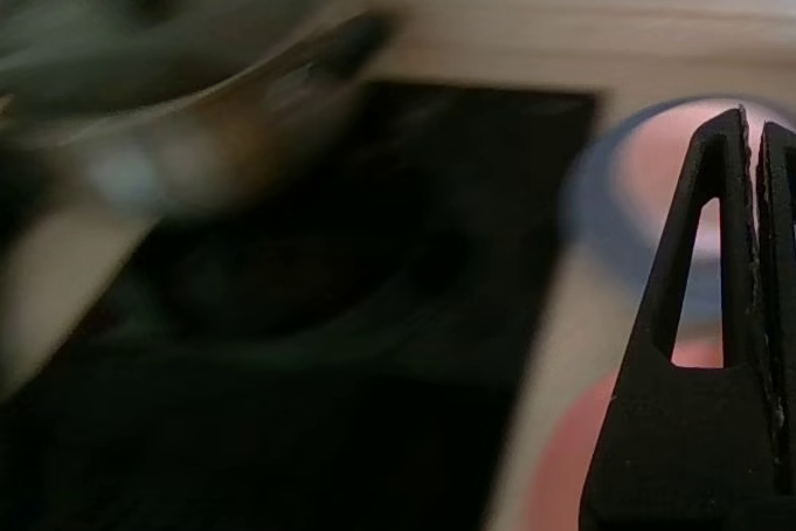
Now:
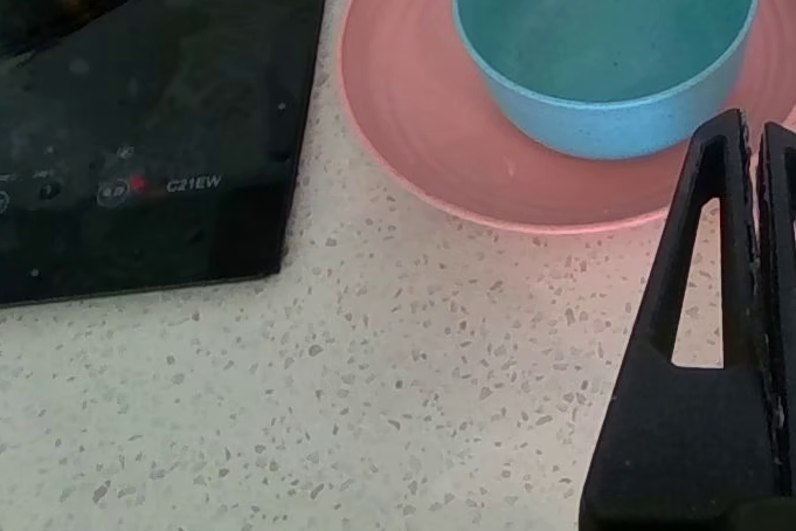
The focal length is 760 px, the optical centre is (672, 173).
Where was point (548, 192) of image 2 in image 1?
out of view
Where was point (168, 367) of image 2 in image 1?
out of view
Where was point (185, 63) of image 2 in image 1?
[401, 467]
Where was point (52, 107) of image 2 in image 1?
[298, 485]
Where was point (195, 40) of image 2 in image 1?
[412, 445]
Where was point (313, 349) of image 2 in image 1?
out of view
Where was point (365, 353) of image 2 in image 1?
out of view
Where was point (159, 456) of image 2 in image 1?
out of view
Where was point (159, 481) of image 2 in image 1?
out of view
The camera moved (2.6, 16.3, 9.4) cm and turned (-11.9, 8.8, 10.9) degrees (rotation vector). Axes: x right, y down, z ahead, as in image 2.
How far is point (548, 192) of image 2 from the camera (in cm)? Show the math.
Same point in image 1: out of view, so can't triangulate
Depth ≈ 29.5 cm
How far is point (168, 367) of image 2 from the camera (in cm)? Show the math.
Same point in image 1: out of view, so can't triangulate
Depth ≈ 28.0 cm
